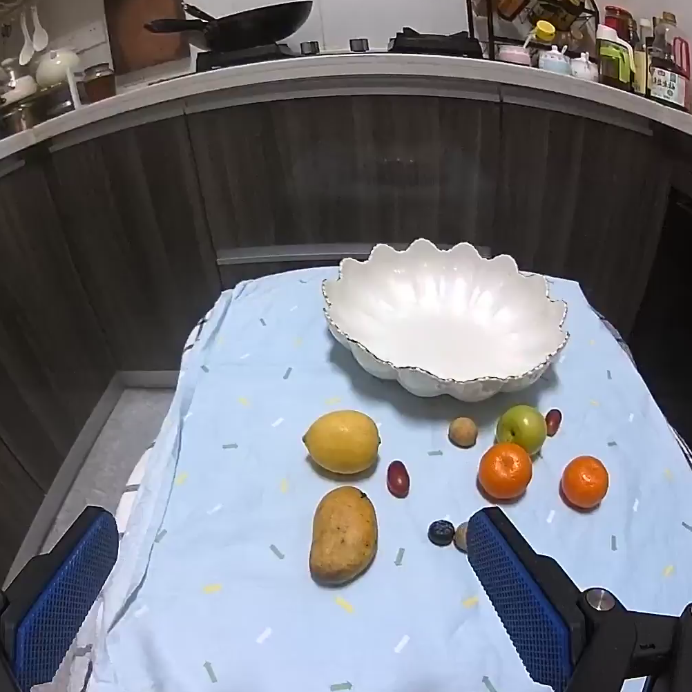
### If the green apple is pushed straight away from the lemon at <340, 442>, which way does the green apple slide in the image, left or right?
Right.

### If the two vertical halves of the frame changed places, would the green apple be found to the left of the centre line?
Yes.

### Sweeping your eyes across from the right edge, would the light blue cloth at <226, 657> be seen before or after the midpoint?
After.

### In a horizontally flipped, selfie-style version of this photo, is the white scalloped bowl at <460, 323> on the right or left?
Left.

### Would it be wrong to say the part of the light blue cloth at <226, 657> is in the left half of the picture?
No.

